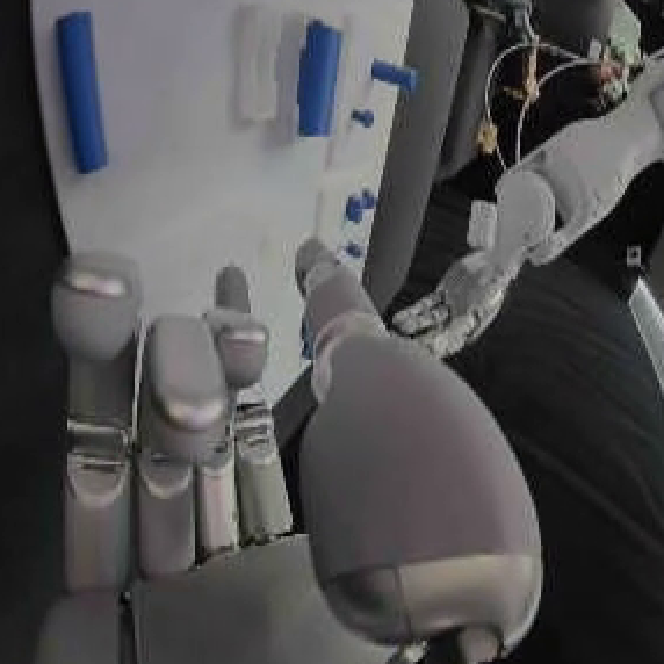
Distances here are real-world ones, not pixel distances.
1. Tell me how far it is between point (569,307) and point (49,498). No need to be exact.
Approximately 243 centimeters.
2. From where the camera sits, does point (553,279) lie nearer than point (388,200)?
No
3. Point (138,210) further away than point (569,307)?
No
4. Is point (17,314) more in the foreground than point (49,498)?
Yes
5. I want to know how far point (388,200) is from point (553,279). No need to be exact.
Around 220 centimeters.
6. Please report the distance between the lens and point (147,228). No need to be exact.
14 centimeters.
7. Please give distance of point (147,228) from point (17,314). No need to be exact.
That's roughly 7 centimeters.
